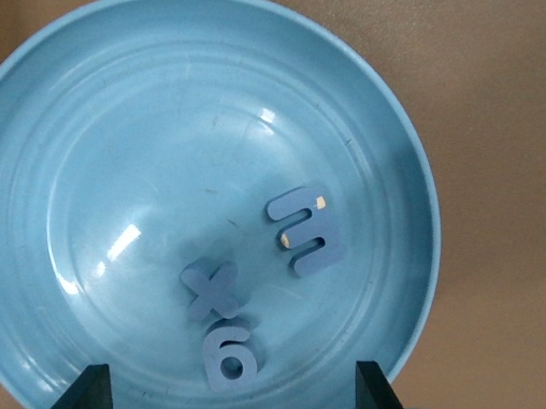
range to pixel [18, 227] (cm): 18
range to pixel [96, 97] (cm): 17
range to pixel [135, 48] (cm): 17
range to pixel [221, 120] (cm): 18
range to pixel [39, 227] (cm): 18
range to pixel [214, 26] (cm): 16
